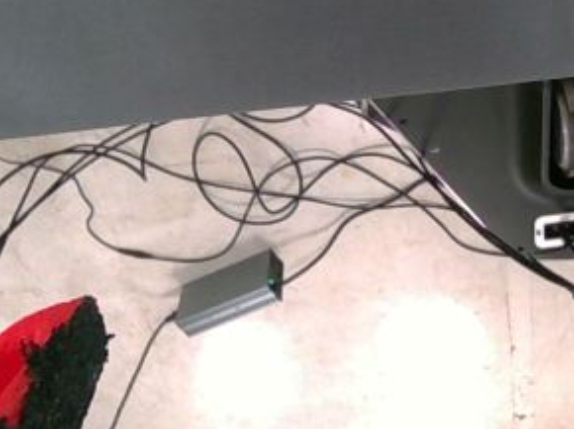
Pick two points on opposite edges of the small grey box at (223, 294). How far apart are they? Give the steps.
True size ≈ 21.5 cm
Opposite edges: (176, 314), (283, 271)
Apparent size = √((283 - 176)² + (314 - 271)²) = 115 px
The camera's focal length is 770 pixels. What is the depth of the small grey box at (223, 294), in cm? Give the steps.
Depth = focal length × true size / apparent size = 770 × 21.5 / 115 = 144.0 cm
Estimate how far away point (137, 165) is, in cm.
130.0
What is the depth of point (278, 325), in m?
1.55
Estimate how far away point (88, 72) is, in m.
0.23
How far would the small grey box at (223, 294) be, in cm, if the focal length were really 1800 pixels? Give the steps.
Depth = focal length × true size / apparent size = 1800 × 21.5 / 115 = 336.5 cm
